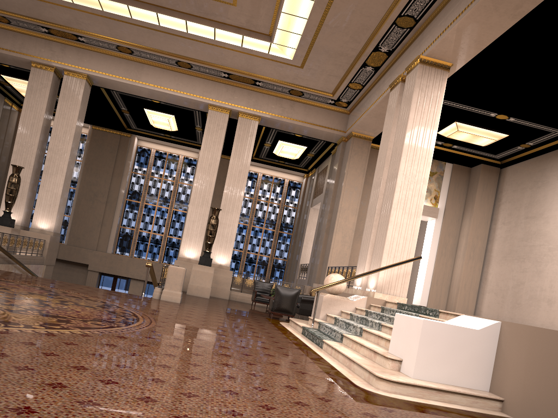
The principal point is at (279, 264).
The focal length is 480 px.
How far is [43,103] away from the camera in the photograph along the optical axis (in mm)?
15545

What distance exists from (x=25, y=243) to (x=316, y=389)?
39.6 ft

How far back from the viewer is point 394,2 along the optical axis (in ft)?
33.9

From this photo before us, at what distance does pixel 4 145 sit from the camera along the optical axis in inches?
829

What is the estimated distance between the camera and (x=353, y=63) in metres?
13.4

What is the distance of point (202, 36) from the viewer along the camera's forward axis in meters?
13.6

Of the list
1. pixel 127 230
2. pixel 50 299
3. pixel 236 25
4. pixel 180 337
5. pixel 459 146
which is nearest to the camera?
pixel 180 337

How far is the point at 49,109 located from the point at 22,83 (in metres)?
3.40

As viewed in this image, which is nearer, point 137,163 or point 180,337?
point 180,337

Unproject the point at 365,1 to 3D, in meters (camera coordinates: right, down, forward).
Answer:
(1.89, -5.76, 10.52)

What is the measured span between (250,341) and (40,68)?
13584 millimetres

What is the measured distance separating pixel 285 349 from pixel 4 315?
347 centimetres

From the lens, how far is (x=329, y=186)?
1746 cm

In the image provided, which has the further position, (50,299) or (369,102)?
(369,102)

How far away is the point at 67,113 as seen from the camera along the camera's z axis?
51.3 ft

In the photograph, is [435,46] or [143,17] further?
[143,17]

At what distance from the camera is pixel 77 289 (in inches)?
374

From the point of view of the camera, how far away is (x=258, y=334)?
25.6 ft

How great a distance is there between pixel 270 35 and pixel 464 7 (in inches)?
226

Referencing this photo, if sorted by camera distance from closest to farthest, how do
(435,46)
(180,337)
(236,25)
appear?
(180,337)
(435,46)
(236,25)

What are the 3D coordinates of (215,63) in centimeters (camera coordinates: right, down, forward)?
(-201, -636, 1520)

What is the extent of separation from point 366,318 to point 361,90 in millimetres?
9020

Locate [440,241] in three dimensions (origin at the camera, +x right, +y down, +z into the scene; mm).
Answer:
(5835, -819, 17338)
